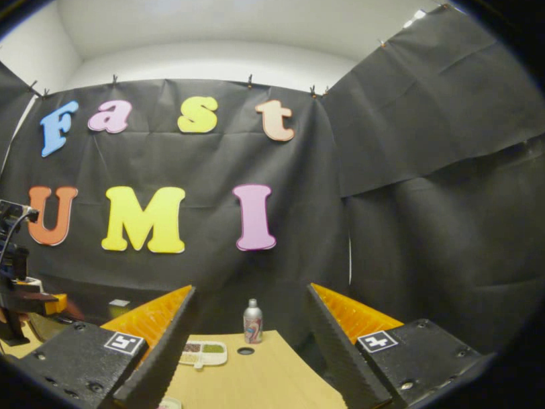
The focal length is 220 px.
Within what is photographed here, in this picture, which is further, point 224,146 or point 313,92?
point 313,92

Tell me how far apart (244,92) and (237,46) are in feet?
4.240

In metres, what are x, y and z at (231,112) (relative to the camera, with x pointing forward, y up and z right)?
(1.014, 0.545, -0.203)

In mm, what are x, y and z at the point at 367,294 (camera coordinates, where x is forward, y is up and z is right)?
(807, -442, 430)

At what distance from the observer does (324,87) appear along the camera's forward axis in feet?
4.136

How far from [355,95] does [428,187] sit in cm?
64.8

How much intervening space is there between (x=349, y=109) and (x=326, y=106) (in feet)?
0.737

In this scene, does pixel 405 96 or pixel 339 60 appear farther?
pixel 339 60

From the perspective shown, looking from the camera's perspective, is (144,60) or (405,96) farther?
(144,60)

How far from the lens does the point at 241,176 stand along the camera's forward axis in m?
0.947

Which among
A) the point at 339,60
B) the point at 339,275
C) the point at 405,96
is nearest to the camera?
the point at 405,96

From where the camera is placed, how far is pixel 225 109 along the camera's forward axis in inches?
39.68

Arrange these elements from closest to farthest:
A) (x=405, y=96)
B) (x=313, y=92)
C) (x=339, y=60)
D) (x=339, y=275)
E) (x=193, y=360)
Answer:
(x=193, y=360), (x=405, y=96), (x=339, y=275), (x=313, y=92), (x=339, y=60)

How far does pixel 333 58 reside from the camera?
6.682 ft

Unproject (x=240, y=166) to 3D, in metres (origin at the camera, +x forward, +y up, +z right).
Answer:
(0.947, 0.195, -0.141)

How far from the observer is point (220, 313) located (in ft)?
2.526

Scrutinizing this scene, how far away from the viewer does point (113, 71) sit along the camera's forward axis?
1229mm

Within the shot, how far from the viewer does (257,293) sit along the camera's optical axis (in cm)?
84.6

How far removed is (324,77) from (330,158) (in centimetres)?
142.3

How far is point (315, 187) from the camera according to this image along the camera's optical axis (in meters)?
1.032

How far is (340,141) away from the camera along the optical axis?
1.051 meters

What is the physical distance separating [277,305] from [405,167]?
0.824m

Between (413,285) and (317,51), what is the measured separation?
2.852 meters
